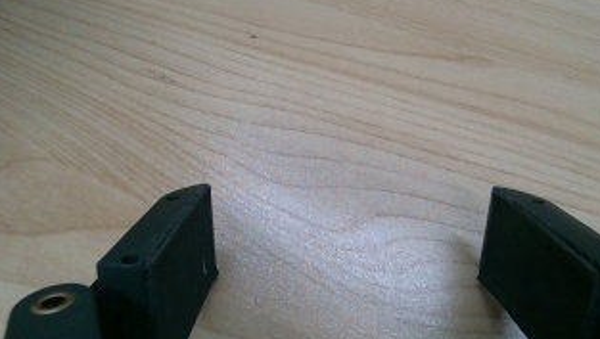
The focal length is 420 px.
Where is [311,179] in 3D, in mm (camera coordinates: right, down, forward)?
(3, 3, 118)

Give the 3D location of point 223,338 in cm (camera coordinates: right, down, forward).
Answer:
(-1.8, 3.9, 9.6)

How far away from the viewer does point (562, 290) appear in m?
0.066

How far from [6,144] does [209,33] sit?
2.87 inches

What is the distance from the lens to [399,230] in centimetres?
10.9

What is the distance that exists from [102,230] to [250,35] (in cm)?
8.2

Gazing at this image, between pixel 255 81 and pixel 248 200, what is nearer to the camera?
pixel 248 200

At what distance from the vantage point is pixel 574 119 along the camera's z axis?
0.127 m

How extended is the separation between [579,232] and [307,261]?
6.0cm

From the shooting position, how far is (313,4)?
0.516ft

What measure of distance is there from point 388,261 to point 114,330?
0.065 metres

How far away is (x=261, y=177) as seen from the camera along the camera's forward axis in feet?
0.388

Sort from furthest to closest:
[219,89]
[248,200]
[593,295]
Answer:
[219,89] > [248,200] > [593,295]

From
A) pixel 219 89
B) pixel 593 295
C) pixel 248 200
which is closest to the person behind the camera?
pixel 593 295

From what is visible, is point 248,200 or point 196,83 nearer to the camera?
point 248,200

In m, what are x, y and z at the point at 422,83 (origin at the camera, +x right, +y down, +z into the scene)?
(0.040, -0.028, 0.136)

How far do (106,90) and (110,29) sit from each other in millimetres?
30

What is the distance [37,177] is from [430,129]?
115 millimetres

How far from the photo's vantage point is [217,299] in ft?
0.329

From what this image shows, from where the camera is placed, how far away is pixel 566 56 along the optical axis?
141 millimetres

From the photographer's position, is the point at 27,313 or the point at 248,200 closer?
the point at 27,313

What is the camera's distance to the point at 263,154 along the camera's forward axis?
0.122 meters

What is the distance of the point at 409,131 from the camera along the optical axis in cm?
12.6
